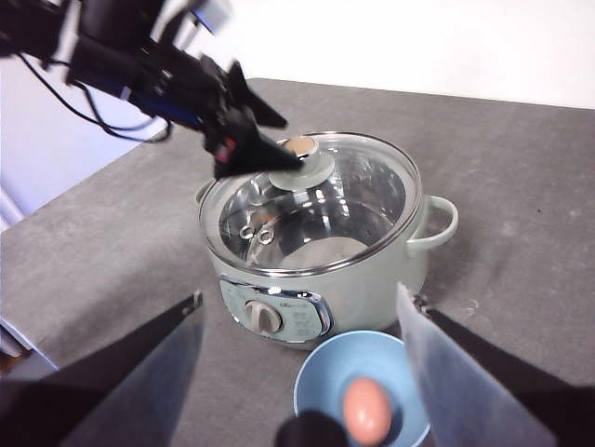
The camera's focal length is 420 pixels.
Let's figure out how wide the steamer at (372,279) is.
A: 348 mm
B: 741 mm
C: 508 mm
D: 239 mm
D

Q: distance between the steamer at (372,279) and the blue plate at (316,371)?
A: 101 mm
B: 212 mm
A

